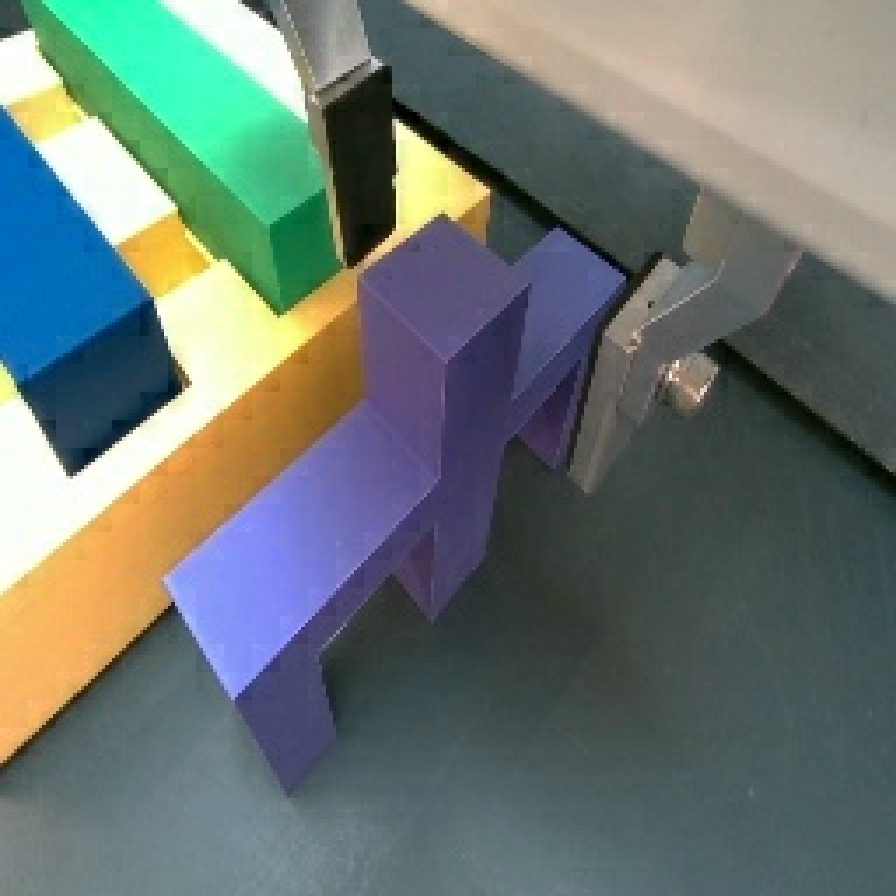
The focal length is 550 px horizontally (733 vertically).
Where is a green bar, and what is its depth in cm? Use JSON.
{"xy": [239, 169], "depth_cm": 18.1}
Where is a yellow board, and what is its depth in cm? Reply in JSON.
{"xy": [85, 558], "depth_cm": 15.3}
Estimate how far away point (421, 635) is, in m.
0.195
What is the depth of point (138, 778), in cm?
16.8
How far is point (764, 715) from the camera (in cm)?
18.8
